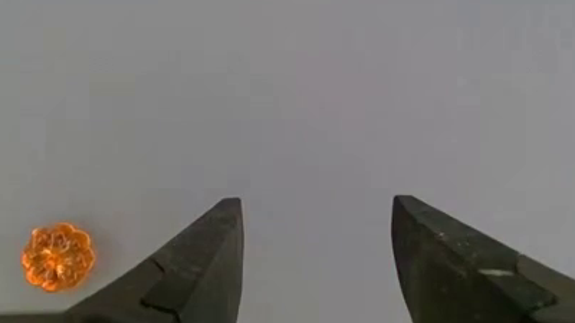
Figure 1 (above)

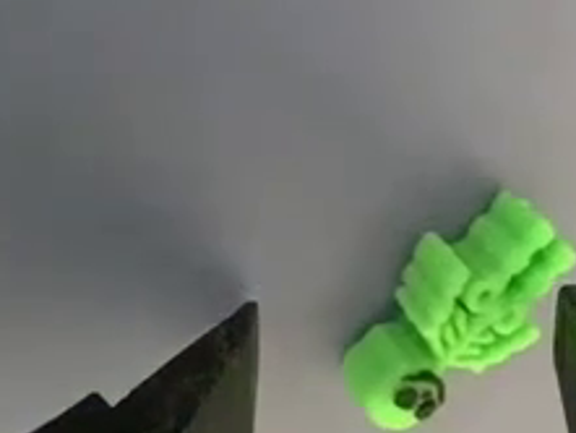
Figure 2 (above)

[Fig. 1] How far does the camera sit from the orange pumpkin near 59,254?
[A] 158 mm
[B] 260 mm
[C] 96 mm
[A]
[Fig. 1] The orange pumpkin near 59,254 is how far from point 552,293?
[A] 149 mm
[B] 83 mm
[A]
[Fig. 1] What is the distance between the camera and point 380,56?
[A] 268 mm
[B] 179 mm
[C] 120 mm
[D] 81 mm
[B]
